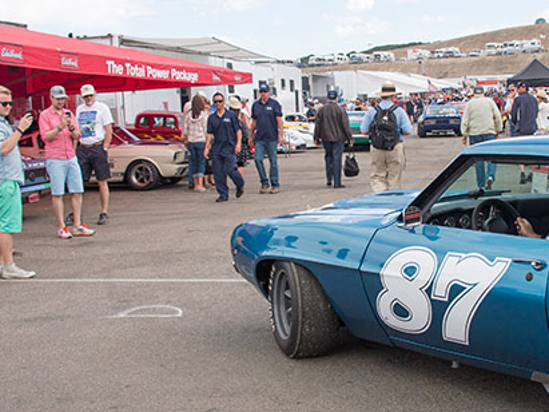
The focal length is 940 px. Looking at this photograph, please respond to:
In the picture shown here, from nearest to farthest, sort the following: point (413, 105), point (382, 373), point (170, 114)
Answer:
1. point (382, 373)
2. point (170, 114)
3. point (413, 105)

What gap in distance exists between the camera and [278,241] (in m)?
5.01

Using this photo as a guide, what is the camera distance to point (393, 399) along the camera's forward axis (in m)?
4.29

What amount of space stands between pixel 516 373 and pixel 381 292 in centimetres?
77

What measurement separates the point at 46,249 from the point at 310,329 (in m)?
5.46

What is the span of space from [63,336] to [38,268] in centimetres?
278

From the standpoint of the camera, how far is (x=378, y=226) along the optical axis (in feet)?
14.8

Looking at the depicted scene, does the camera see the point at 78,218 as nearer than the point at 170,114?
Yes

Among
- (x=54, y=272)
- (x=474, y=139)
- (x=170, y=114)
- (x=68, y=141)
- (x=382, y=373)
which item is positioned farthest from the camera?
(x=170, y=114)

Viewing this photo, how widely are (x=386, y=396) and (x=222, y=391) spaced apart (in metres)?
0.81

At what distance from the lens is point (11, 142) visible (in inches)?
305

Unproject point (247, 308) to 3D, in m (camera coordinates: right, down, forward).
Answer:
(-0.18, 0.69, 6.35)

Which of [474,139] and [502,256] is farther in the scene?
[474,139]

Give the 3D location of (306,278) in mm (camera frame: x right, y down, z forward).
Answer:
(166, 374, 4820)

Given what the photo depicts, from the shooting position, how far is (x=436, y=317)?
4.05 m

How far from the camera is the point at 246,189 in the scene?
50.8ft

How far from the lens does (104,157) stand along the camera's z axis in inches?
457

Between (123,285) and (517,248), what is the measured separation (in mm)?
4371

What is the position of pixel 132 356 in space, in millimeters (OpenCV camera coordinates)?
(-789, 843, 5350)

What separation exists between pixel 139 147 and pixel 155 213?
12.6ft

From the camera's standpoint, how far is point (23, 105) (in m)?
18.7

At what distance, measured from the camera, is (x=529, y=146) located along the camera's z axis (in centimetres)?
407

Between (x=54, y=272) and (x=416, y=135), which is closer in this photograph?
(x=54, y=272)
